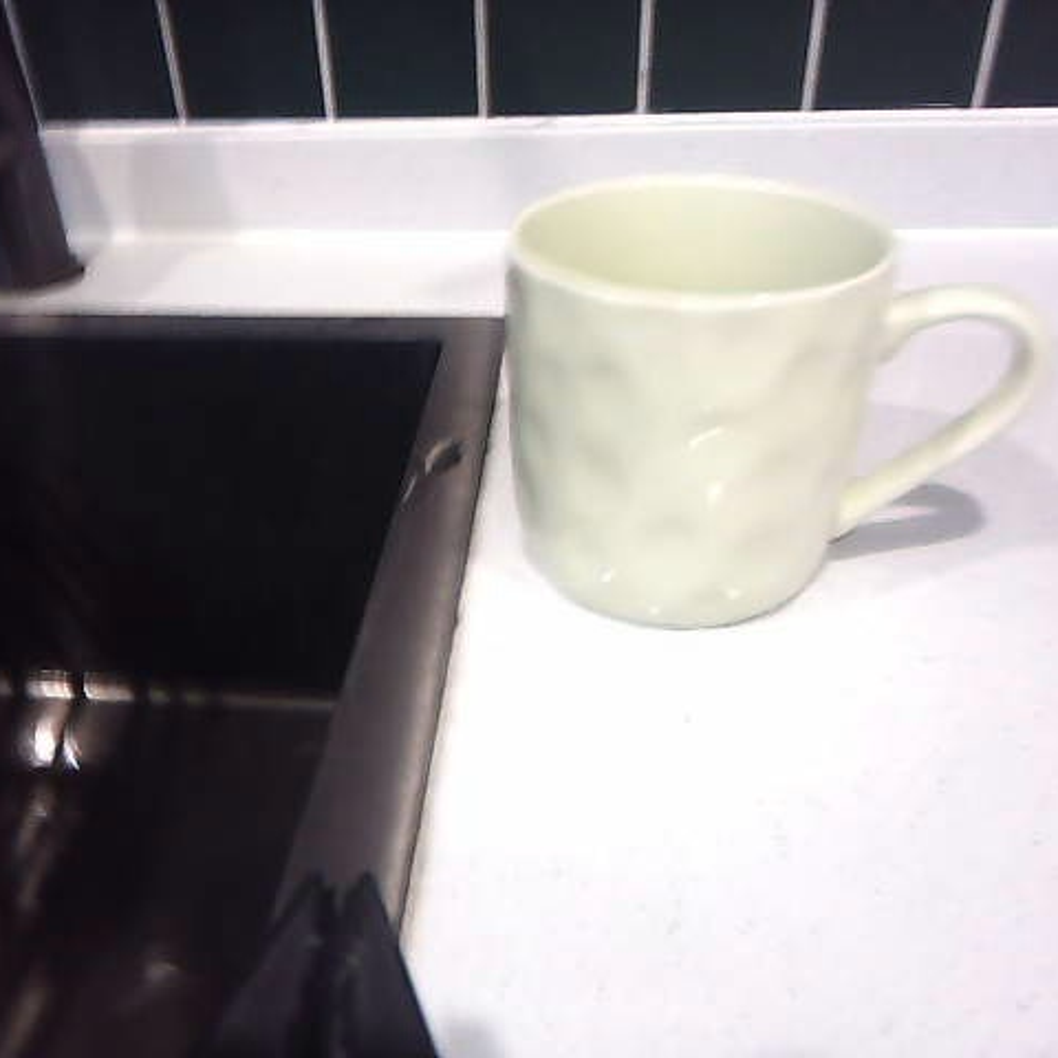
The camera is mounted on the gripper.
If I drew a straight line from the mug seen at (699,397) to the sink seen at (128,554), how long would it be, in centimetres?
Approximately 33.7 cm
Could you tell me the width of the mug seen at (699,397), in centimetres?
Approximately 12.4 cm
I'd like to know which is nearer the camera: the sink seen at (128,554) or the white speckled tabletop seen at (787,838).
The white speckled tabletop
